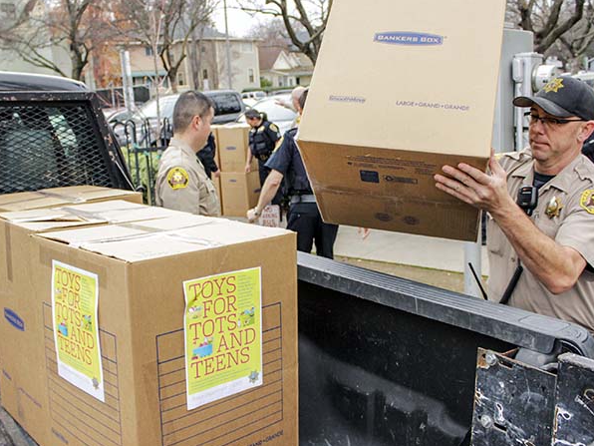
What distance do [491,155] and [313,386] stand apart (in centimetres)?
110

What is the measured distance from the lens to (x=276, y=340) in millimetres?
1848

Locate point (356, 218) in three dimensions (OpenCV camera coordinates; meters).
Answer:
(0.22, -0.02, 2.42)

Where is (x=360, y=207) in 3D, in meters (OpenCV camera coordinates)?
(0.23, -0.06, 2.33)

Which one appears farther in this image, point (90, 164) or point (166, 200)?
point (166, 200)

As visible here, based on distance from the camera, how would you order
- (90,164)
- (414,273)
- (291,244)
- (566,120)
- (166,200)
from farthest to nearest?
1. (414,273)
2. (166,200)
3. (90,164)
4. (566,120)
5. (291,244)

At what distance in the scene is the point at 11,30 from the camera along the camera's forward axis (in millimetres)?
29084

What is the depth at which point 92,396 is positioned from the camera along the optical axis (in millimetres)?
1659

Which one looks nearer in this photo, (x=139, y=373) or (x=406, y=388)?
(x=139, y=373)

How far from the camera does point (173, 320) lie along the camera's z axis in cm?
158

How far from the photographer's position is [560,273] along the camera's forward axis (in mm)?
2212

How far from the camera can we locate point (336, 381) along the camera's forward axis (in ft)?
7.89

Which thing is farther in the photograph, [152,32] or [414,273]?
[152,32]

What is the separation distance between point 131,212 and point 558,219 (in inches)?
61.5

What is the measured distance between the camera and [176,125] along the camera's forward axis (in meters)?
4.07

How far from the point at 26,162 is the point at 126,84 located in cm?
989

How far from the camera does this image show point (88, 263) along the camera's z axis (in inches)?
62.1

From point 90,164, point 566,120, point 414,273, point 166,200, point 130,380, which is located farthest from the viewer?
point 414,273

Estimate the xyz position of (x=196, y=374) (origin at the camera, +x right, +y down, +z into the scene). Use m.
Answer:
(-0.26, 0.39, 1.65)

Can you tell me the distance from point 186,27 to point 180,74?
25.9 meters

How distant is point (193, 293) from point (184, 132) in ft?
8.62

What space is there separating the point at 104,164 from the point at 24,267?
131 cm

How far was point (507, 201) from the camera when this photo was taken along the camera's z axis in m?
2.09
